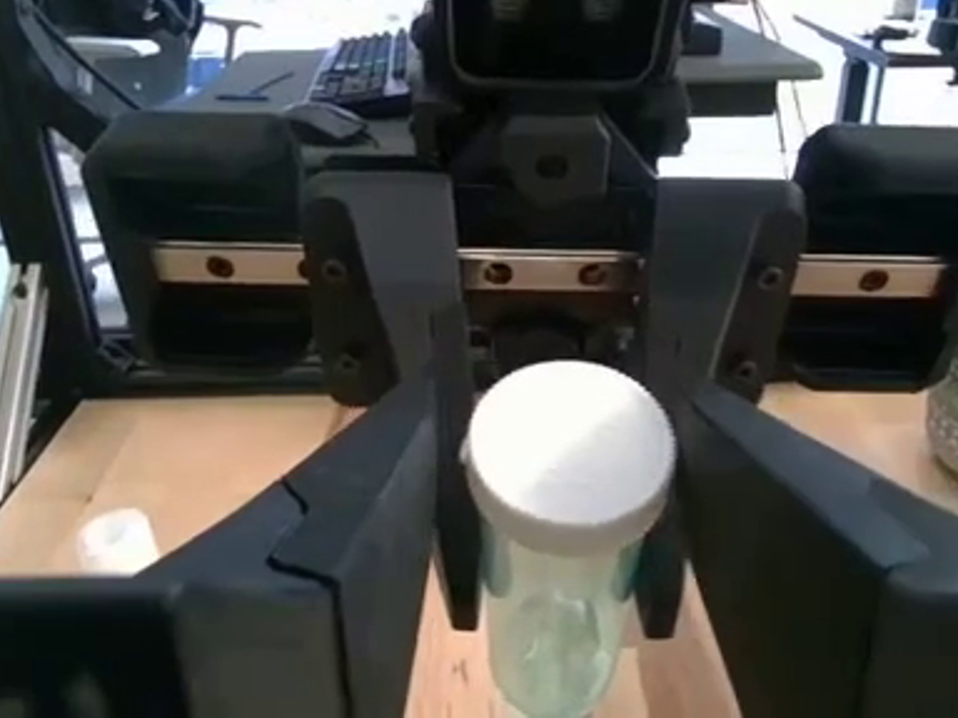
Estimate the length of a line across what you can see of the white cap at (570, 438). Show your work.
Real size ≈ 2.6 cm
Edge pixels: (570, 362), (570, 554)
Apparent size = 554 - 362 = 192 px
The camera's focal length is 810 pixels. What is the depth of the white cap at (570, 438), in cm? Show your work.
Distance from the camera = focal length * real size / apparent size = 810 * 2.6 / 192 = 11.0 cm
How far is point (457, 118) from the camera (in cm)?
17.5
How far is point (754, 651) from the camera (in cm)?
8.1
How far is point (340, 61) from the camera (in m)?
1.20
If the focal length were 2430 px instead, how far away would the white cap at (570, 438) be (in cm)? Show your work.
Distance from the camera = focal length * real size / apparent size = 2430 * 2.6 / 192 = 32.9 cm
